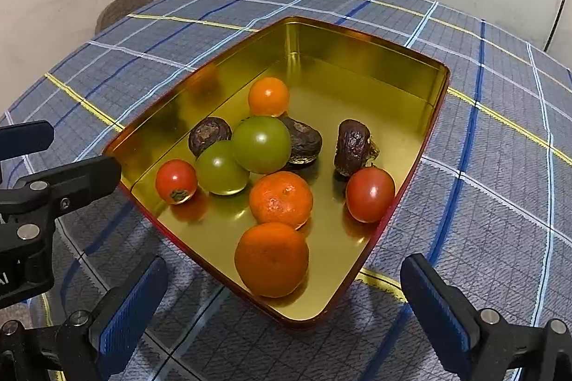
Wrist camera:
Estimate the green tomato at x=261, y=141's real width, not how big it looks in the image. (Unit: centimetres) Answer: 3.5 centimetres
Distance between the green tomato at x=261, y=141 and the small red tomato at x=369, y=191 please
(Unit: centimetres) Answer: 7.0 centimetres
